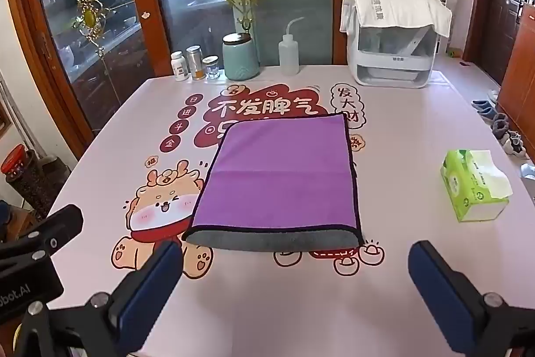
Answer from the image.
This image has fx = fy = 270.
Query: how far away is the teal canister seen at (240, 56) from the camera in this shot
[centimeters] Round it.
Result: 77 cm
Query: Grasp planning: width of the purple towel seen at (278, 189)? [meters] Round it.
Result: 0.30 m
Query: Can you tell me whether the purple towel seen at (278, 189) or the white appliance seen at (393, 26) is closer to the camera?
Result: the purple towel
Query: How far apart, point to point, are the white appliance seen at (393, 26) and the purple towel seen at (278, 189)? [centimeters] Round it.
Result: 50 cm
